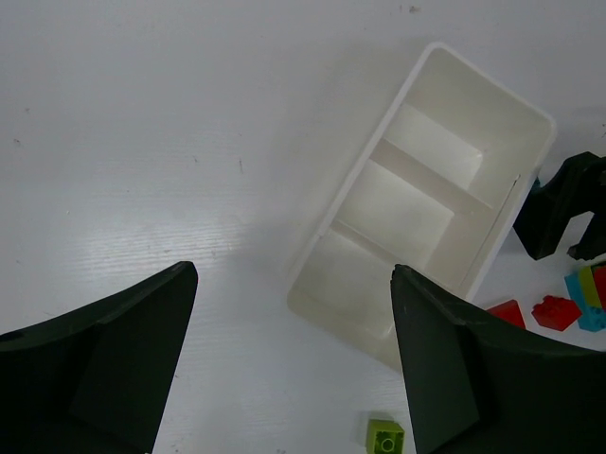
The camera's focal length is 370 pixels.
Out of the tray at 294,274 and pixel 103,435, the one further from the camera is the tray at 294,274.
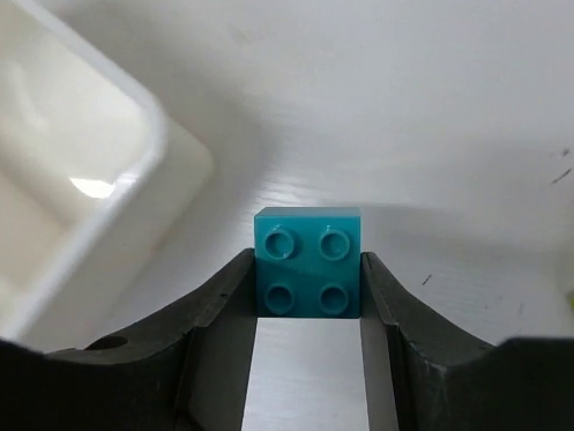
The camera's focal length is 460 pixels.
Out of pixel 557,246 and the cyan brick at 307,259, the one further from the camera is pixel 557,246.
